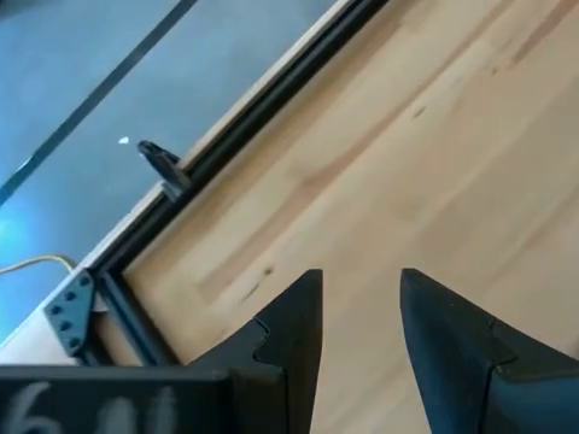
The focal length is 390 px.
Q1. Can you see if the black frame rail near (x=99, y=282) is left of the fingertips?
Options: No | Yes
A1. Yes

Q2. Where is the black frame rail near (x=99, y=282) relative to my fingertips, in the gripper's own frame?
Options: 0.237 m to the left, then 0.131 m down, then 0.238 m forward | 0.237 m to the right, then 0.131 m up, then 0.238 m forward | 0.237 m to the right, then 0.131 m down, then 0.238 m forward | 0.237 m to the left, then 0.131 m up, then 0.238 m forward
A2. 0.237 m to the left, then 0.131 m down, then 0.238 m forward

